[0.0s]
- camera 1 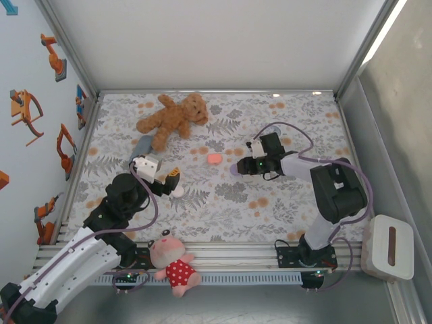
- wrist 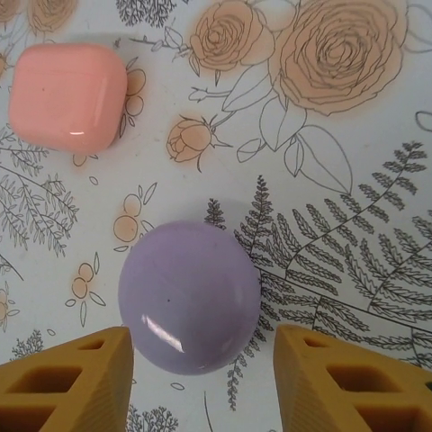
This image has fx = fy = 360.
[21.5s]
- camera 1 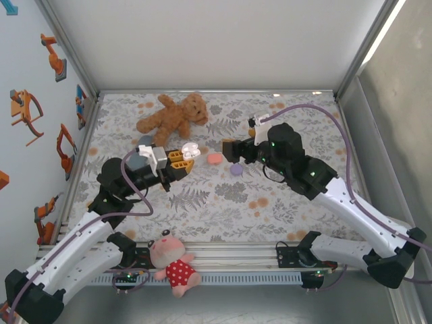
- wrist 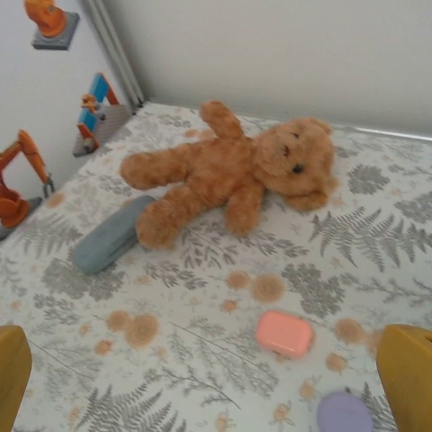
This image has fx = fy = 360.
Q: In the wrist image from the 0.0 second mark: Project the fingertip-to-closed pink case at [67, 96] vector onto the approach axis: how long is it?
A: 3.0 in
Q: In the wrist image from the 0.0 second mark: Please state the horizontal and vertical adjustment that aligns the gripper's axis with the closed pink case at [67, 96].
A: left by 2.1 in; up by 2.1 in
